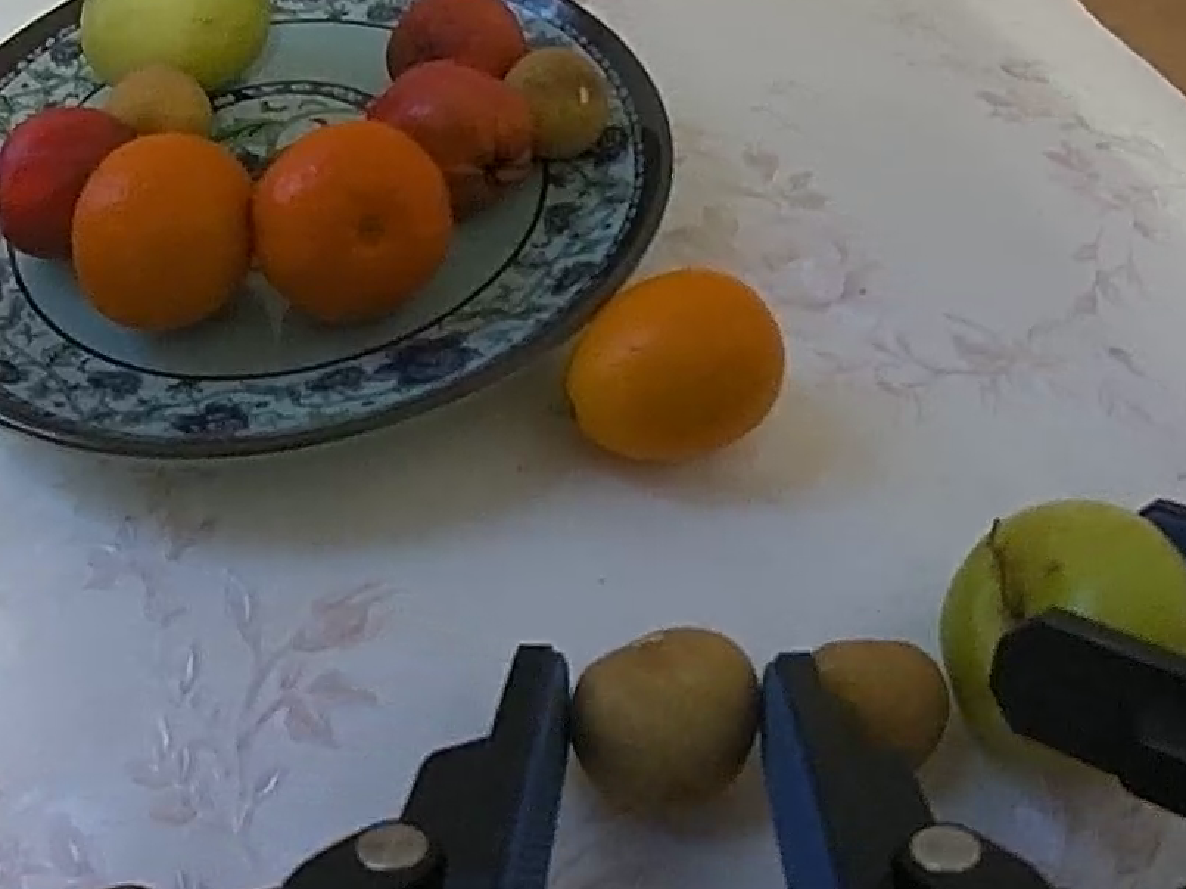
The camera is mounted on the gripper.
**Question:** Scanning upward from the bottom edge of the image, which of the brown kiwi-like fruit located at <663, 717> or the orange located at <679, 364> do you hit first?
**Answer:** The brown kiwi-like fruit.

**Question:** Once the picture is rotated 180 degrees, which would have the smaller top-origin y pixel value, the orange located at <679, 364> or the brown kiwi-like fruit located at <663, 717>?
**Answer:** The brown kiwi-like fruit.

